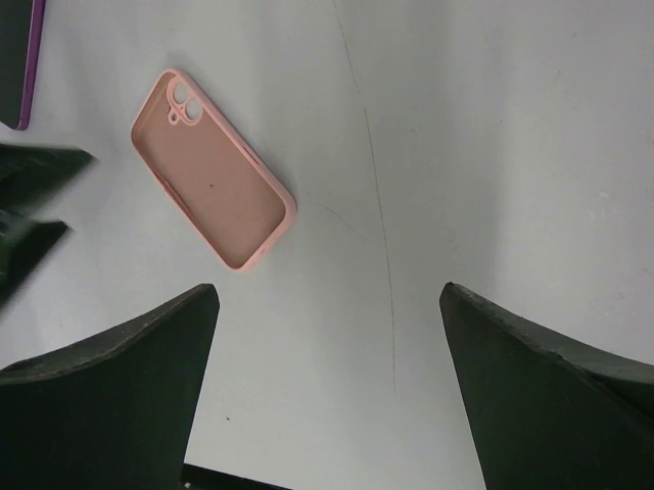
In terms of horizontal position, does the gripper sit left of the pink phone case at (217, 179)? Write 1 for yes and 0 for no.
0
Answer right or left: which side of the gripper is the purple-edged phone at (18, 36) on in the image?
left
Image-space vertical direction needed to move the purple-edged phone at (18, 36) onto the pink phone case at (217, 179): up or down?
down
